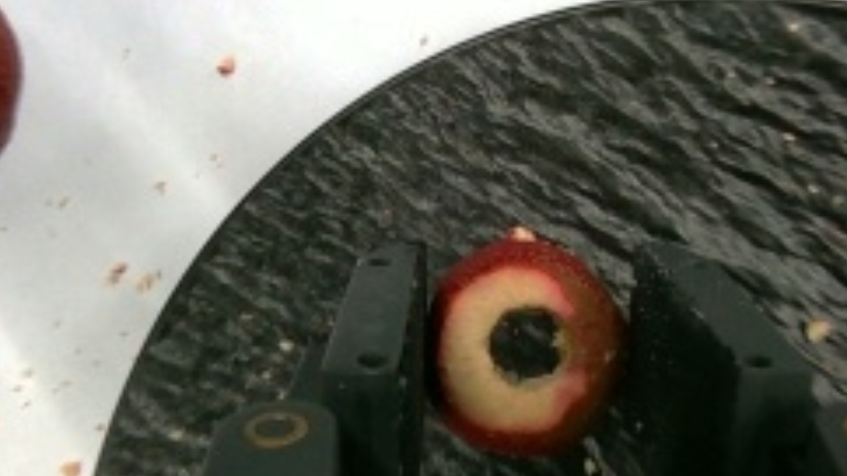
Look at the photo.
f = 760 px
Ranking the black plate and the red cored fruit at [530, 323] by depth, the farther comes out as the black plate.
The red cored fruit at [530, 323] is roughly 24mm across.
